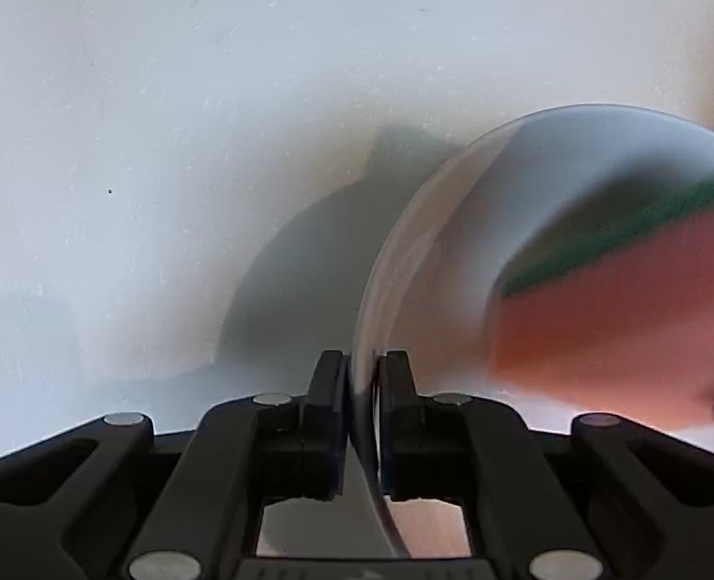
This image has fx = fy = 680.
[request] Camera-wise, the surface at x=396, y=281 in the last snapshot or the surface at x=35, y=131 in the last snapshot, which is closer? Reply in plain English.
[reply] The nearer one is the surface at x=396, y=281 in the last snapshot.
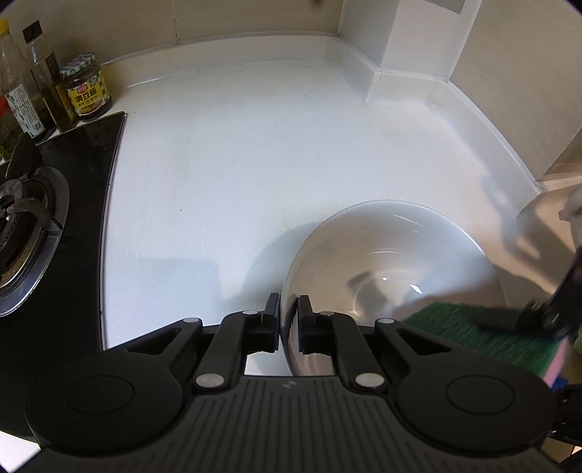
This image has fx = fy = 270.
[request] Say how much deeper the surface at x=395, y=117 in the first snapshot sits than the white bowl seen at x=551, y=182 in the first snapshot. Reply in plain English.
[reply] Depth difference is 6.0 centimetres.
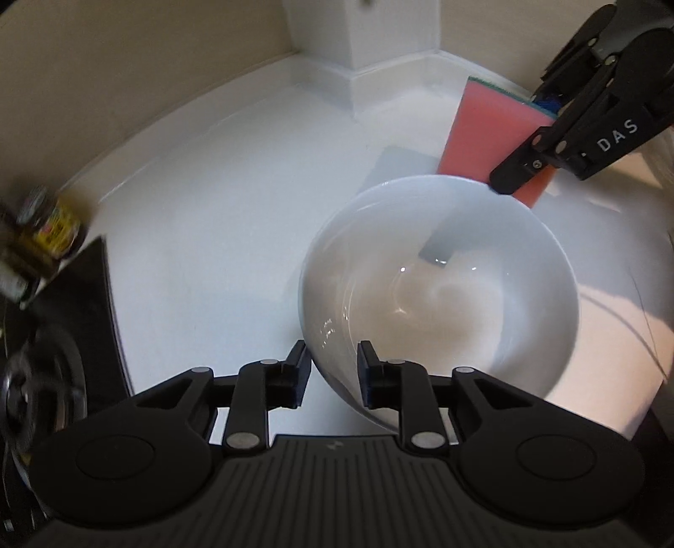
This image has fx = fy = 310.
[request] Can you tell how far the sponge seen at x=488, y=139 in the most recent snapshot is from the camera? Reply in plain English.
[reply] Estimated at 16.3 centimetres.
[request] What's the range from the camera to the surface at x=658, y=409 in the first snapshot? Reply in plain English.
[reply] 17.5 centimetres.
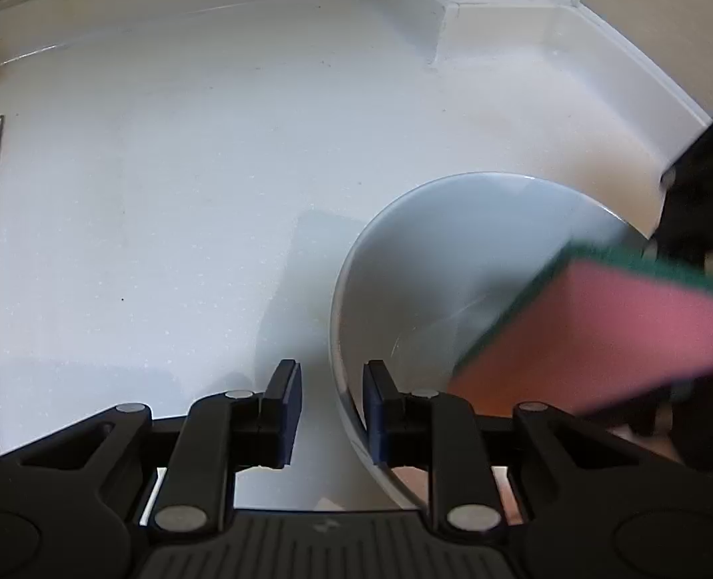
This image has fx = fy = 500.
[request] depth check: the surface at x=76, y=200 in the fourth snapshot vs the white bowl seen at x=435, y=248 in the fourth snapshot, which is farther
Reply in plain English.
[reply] The surface at x=76, y=200 in the fourth snapshot, by depth.
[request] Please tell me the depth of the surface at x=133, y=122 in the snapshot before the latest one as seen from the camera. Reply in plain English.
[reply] The camera is 30.3 centimetres from the surface at x=133, y=122 in the snapshot before the latest one.
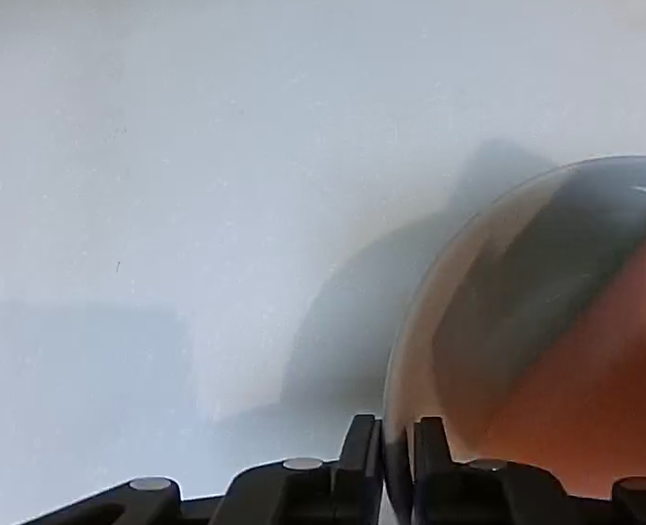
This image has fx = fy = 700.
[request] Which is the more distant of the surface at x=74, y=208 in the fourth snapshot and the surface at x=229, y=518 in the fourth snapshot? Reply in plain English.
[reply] The surface at x=74, y=208 in the fourth snapshot is further.
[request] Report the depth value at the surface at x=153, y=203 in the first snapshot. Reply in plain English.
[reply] About 22.6 centimetres.
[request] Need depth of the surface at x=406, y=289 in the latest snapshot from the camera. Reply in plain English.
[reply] 24.4 centimetres.
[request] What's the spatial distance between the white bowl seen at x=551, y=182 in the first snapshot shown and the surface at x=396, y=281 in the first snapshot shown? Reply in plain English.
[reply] It comes to 6.1 centimetres.
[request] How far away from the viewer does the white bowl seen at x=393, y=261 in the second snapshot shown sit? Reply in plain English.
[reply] The white bowl seen at x=393, y=261 in the second snapshot shown sits about 19.9 centimetres away.
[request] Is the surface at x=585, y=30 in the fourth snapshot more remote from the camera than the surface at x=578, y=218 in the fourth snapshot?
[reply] yes
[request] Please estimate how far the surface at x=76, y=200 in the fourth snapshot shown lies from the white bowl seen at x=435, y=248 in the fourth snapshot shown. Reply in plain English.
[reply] Around 21.4 centimetres.
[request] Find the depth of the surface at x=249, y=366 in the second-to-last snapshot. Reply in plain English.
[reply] It's roughly 22.6 centimetres from the lens.
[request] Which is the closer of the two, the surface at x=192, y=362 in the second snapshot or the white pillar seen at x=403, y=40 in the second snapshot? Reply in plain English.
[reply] Looks like the surface at x=192, y=362 in the second snapshot.
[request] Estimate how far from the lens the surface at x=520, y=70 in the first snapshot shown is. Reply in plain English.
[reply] Somewhere near 27.1 centimetres.
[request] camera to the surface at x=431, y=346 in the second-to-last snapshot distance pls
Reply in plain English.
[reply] I'd estimate 22.3 centimetres.
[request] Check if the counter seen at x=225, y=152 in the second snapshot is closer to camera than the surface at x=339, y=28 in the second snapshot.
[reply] yes
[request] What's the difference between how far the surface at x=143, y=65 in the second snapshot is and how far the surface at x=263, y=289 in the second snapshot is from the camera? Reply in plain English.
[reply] By about 9.7 centimetres.
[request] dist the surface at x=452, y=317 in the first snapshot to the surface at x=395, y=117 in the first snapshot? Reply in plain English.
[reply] It comes to 9.4 centimetres.
